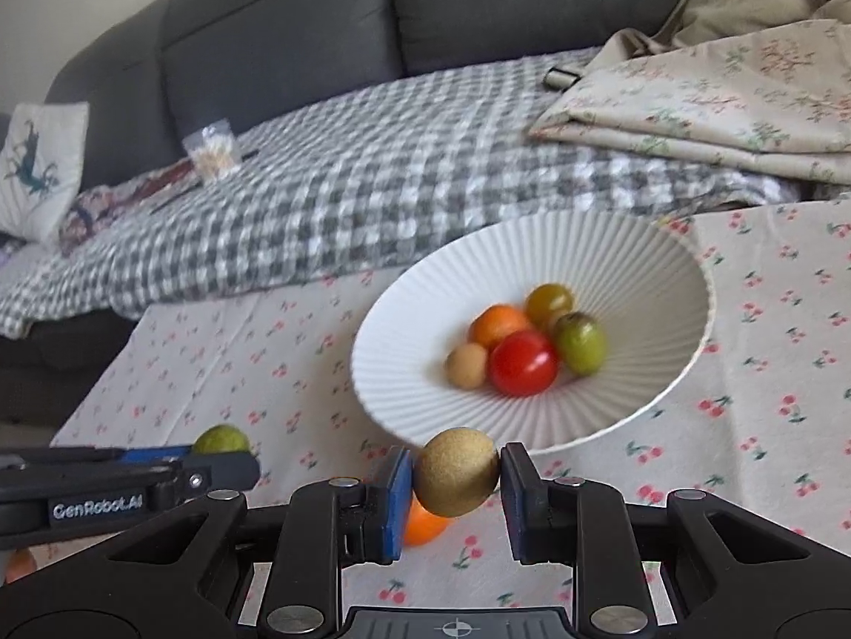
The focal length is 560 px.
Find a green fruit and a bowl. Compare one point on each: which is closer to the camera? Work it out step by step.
Green fruit: pixel (578, 339), depth ≈ 29.2 cm
Bowl: pixel (628, 272), depth ≈ 34.0 cm
Comparison: 29.2 < 34.0
Closer to the camera: green fruit
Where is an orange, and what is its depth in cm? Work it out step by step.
Pixel: (496, 322)
Opposite edges: (470, 340), (521, 311)
Apparent span = sqrt((521 - 470)^2 + (340 - 311)^2) = 59 px
True span ≈ 3.6 cm
Depth = focal length * true span / apparent span = 560 * 3.6 / 59 = 34.2 cm
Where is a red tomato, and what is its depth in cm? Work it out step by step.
Pixel: (521, 366)
Opposite edges: (488, 368), (557, 358)
Apparent span = sqrt((557 - 488)^2 + (368 - 358)^2) = 70 px
True span ≈ 3.9 cm
Depth = focal length * true span / apparent span = 560 * 3.9 / 70 = 31.2 cm
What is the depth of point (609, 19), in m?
0.725
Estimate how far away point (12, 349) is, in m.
0.816
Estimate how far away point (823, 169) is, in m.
0.343
